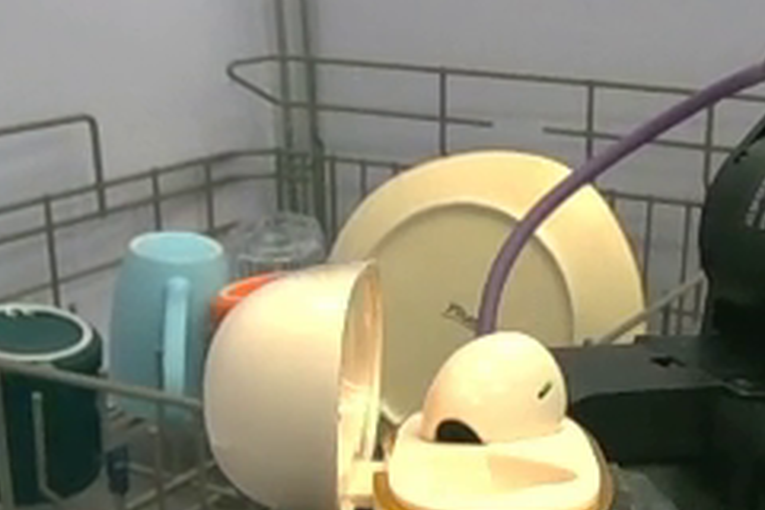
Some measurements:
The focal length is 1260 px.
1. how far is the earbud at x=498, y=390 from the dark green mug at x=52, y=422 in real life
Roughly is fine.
Roughly 0.59 metres
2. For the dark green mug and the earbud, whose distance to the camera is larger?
The dark green mug
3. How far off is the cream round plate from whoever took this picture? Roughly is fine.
Roughly 0.68 metres
